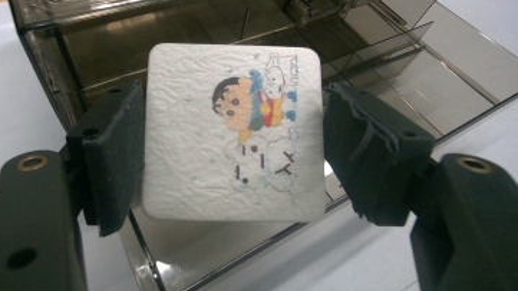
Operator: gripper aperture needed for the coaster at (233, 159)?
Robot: About 51 millimetres across.
